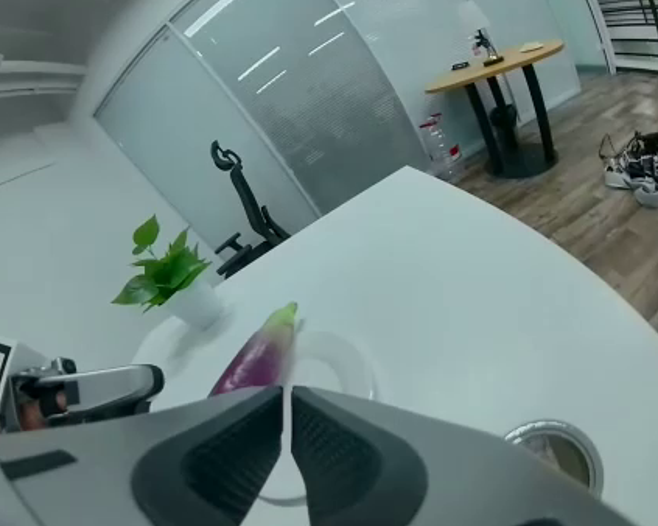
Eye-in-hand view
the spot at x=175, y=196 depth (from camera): 190.6 cm.
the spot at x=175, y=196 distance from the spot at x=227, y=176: 58.0 cm.
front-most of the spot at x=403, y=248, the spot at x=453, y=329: The spot at x=453, y=329.
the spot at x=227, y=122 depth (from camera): 166.5 cm.
